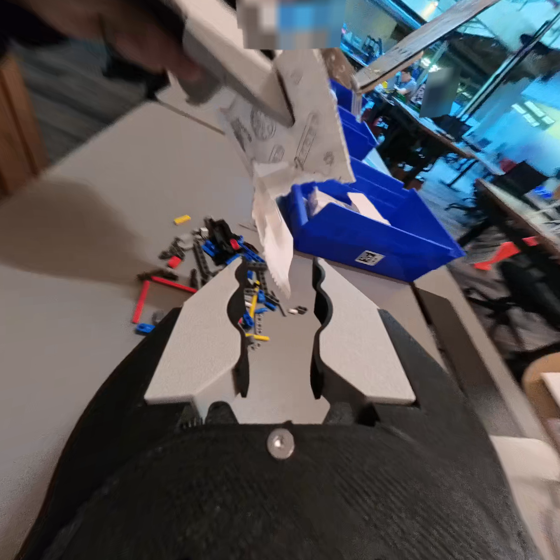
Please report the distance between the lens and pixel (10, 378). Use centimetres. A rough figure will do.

16 centimetres

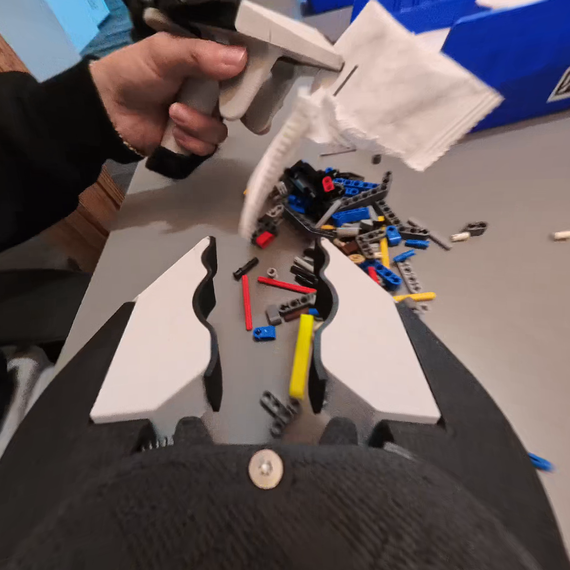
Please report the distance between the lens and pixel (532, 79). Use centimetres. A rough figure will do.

25 centimetres

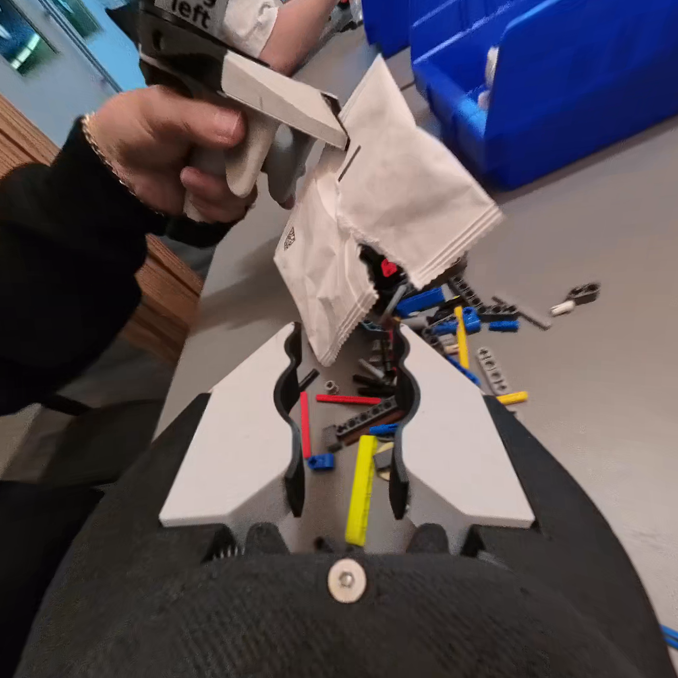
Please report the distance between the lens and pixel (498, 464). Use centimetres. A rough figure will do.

7 centimetres

